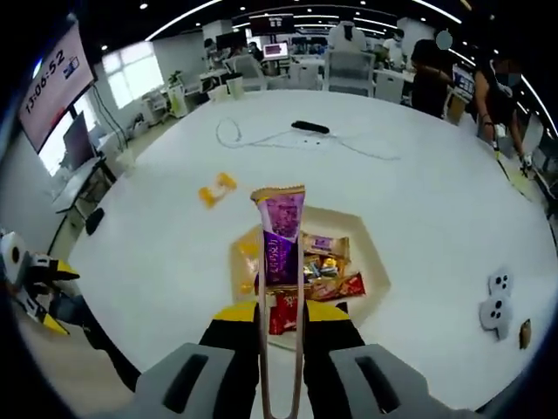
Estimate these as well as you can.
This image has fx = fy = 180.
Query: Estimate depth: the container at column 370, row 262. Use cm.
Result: 23 cm, roughly.
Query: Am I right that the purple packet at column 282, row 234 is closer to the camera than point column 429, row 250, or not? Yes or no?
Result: Yes
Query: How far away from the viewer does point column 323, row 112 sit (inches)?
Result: Approximately 23 in.
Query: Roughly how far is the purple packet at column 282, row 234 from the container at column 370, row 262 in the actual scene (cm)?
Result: It's about 17 cm.
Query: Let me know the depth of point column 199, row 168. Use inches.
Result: 17 in or so.
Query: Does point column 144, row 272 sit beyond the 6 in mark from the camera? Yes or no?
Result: Yes
